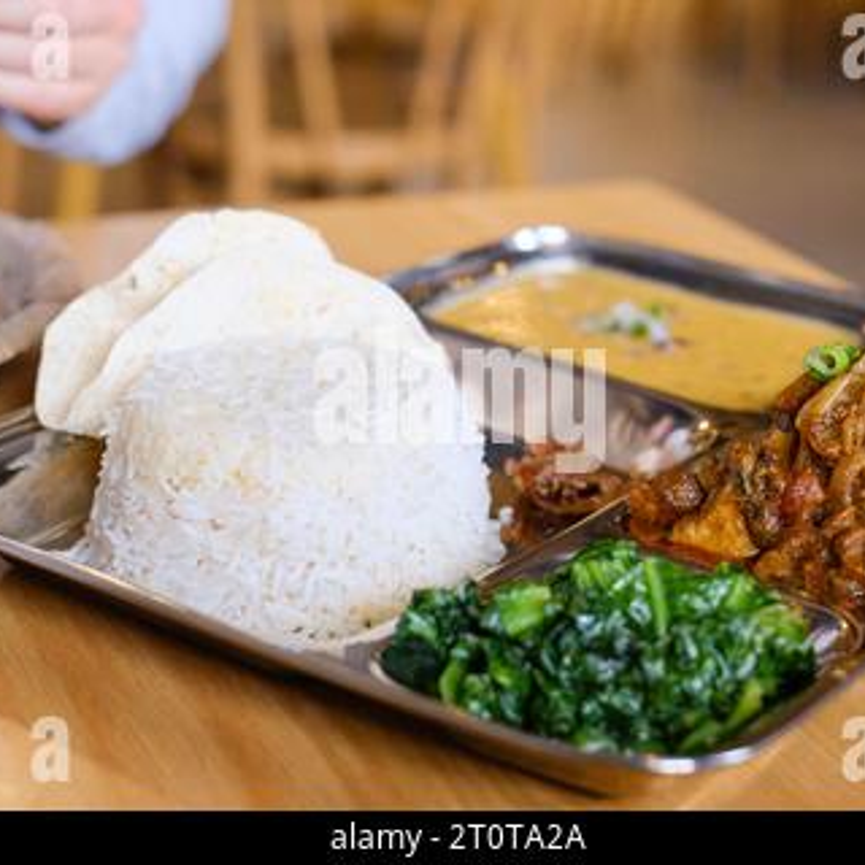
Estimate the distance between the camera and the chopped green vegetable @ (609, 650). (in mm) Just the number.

567

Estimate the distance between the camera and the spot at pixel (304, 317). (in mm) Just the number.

709

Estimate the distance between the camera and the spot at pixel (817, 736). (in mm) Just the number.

590

